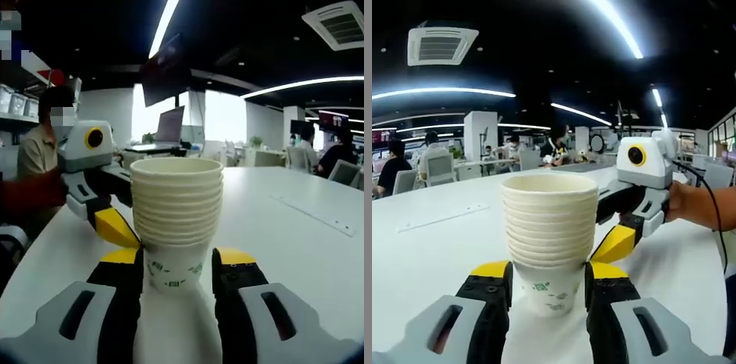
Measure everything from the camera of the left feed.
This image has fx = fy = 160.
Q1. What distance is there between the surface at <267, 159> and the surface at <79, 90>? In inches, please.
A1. About 183.0 in.

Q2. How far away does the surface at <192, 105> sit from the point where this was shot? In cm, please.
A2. About 487.3 cm.

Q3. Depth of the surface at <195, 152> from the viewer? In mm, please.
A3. About 2515 mm.

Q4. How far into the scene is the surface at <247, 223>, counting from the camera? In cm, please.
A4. About 29.9 cm.

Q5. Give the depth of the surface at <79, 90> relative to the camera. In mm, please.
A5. About 2505 mm.

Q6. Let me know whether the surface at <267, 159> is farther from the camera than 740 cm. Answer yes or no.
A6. No.

